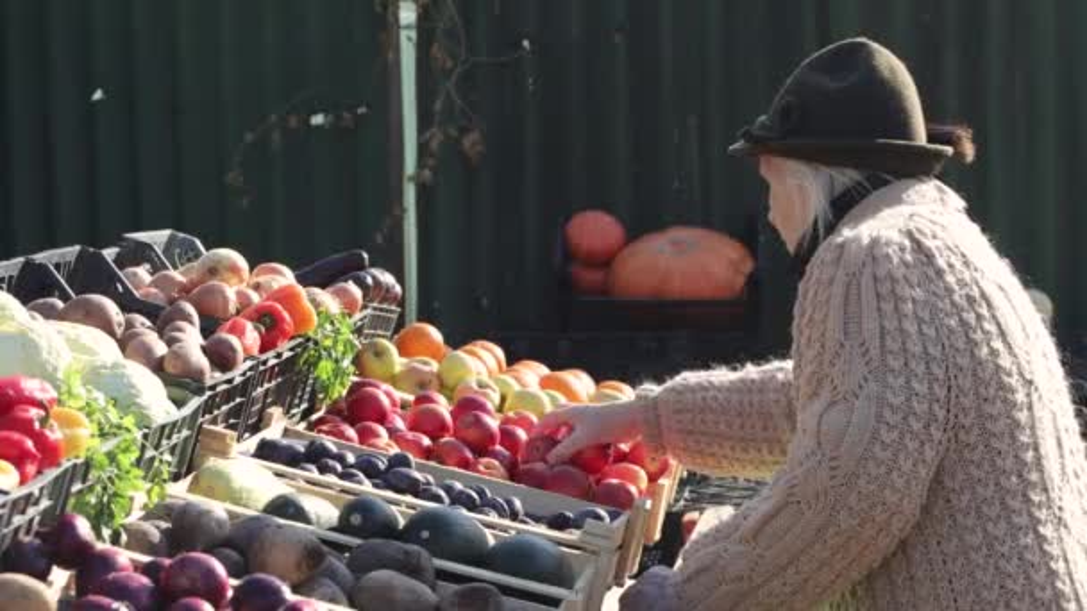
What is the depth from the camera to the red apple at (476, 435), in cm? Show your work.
Edges: (453, 433), (499, 433)
True size across the view ≈ 12.2 cm
Apparent size = 499 - 453 = 46 px
Focal length ≈ 1810 px
Depth = focal length * true size / apparent size = 1810 * 12.2 / 46 = 480.0 cm
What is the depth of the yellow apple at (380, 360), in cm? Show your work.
Edges: (355, 360), (401, 360)
True size across the view ≈ 13.6 cm
Apparent size = 401 - 355 = 46 px
Depth = focal length * true size / apparent size = 1810 * 13.6 / 46 = 535.1 cm
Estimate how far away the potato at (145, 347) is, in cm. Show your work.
Edges: (127, 333), (168, 349)
True size across the view ≈ 9.9 cm
Apparent size = sqrt((168 - 127)^2 + (349 - 333)^2) = 44 px
Depth = focal length * true size / apparent size = 1810 * 9.9 / 44 = 407.2 cm
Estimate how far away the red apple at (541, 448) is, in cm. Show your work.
Edges: (525, 442), (558, 442)
True size across the view ≈ 8.4 cm
Apparent size = 558 - 525 = 33 px
Depth = focal length * true size / apparent size = 1810 * 8.4 / 33 = 460.7 cm
